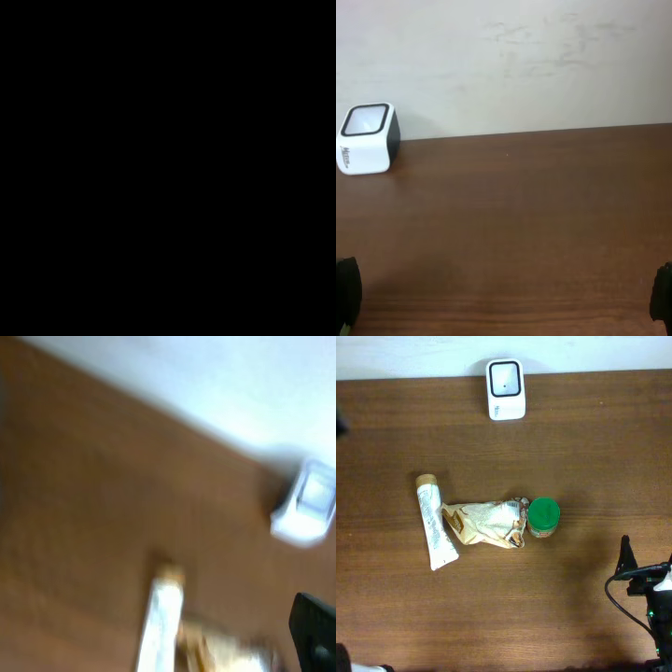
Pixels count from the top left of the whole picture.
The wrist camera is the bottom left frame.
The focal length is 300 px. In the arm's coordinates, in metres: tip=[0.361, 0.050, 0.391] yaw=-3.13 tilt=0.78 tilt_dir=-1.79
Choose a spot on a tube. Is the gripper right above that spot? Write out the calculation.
Tube: pixel (161, 615)
Going straight down, the gripper lands at: (84, 599)
Gap right in the image ≈ 0.113 m
Gap up in the image ≈ -0.020 m
Image right, in the arm's axes = (cos(yaw), sin(yaw)) = (cos(-3.13), sin(-3.13)) = (-1.000, -0.012)
Image up, in the arm's axes = (-sin(yaw), cos(yaw)) = (0.012, -1.000)
Move = gap right × image right + gap up × image up = 0.113 × (-1.000, -0.012) + (-0.020) × (0.012, -1.000) = (-0.113, 0.019) m
New position = tip + move = (0.361, 0.050) + (-0.113, 0.019) = (0.248, 0.069) m
Distance to move = √((-0.113)² + 0.019²) = 0.115 m
Lined up (within 0.02 m)? 0.115 ≥ 0.02, so no
